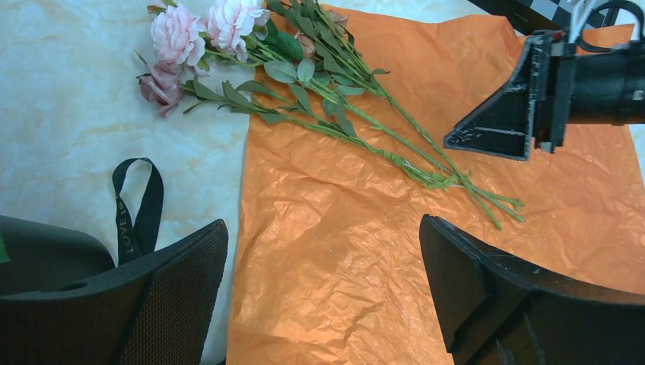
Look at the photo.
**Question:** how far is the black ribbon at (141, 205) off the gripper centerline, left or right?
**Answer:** left: 18.7 centimetres

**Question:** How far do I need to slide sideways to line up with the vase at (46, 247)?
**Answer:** left: 20.2 centimetres

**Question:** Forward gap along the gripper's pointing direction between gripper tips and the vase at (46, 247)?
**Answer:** 3.3 centimetres

